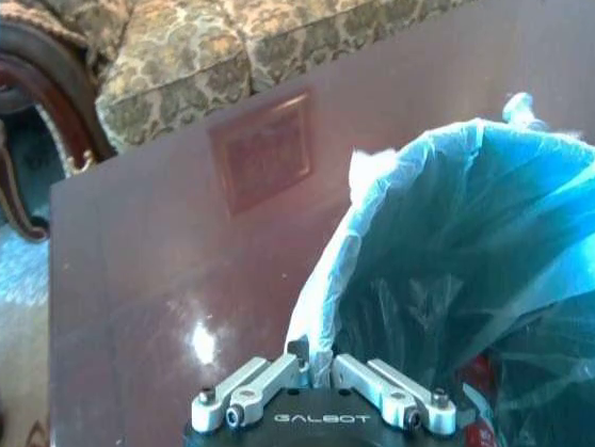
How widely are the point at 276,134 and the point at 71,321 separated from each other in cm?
50.6

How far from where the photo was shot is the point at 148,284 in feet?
2.004

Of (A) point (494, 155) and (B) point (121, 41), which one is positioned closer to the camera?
(A) point (494, 155)

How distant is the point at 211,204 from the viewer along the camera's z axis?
716 mm

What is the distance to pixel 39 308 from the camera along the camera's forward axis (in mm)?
1217

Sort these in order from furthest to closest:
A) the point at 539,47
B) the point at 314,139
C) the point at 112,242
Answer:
1. the point at 539,47
2. the point at 314,139
3. the point at 112,242

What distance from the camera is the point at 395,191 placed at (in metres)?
0.244

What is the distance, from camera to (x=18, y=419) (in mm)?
1022

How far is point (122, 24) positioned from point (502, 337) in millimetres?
1384

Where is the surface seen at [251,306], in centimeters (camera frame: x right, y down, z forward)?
(-7.6, 10.2, 56.6)

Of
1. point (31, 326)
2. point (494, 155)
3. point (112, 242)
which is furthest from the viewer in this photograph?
point (31, 326)

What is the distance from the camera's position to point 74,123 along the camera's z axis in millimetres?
1118

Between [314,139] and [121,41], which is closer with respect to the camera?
[314,139]

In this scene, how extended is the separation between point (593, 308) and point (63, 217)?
2.843 ft

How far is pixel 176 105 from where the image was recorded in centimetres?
118.3

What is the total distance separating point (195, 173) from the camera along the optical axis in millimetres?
776

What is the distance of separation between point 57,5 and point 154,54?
0.962ft

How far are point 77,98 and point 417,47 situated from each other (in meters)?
1.054

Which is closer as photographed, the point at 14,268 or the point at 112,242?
the point at 112,242

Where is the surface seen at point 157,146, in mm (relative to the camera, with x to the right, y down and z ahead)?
(-340, -139, 837)

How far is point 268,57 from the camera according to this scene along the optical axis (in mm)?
1250

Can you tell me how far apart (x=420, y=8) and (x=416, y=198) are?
54.62 inches

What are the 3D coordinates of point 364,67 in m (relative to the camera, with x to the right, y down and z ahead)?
(0.184, -0.324, 0.970)
